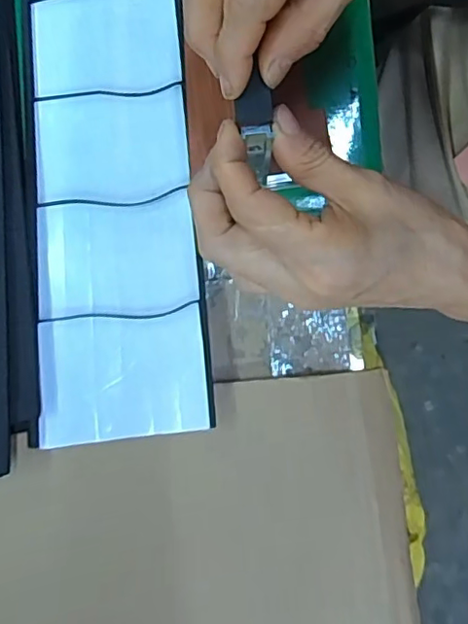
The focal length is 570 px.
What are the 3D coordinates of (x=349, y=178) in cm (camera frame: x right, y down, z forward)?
(4.6, -5.4, 21.9)

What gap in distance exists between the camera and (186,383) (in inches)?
12.68

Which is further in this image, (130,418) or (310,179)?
(130,418)

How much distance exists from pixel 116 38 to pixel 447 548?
0.95m

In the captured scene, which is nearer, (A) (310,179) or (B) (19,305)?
(A) (310,179)

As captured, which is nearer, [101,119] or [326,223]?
[326,223]

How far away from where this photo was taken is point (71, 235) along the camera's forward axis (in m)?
0.33

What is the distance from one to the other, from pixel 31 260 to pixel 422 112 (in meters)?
0.32

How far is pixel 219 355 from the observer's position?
1.101 feet

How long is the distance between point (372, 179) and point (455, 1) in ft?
0.81

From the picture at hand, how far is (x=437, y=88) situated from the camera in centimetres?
43.7

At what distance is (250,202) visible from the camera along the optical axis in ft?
0.69

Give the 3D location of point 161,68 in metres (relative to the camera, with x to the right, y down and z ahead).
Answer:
(-0.045, -0.148, 0.321)

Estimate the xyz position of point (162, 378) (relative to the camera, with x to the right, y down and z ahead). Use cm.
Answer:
(-3.7, 2.9, 32.4)

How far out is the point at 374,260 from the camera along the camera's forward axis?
0.21 meters

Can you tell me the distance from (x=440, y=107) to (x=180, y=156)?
0.806 feet

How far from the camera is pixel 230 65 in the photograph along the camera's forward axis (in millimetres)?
198

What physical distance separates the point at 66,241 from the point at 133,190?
47mm

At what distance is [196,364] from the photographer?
0.32 metres

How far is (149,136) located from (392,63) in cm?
24.0

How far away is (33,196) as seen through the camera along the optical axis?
32.6 centimetres
